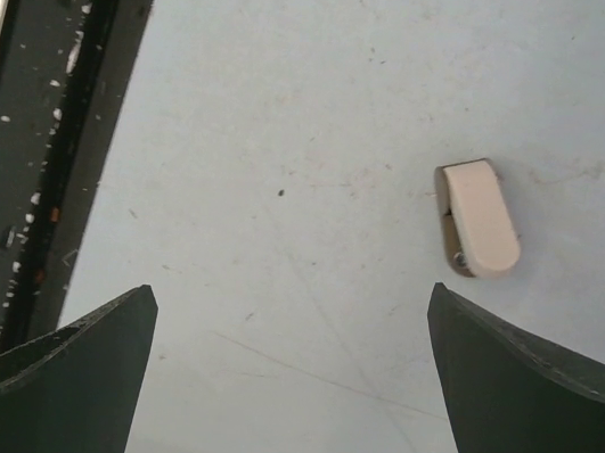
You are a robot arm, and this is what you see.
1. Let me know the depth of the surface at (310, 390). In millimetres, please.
The camera is 307 mm from the surface at (310, 390).
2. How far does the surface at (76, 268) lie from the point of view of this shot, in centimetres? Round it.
Roughly 31 cm from the viewpoint.
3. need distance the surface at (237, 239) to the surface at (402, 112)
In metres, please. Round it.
~0.12 m
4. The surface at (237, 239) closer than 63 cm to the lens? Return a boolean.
True
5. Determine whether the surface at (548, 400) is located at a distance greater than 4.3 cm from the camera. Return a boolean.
True
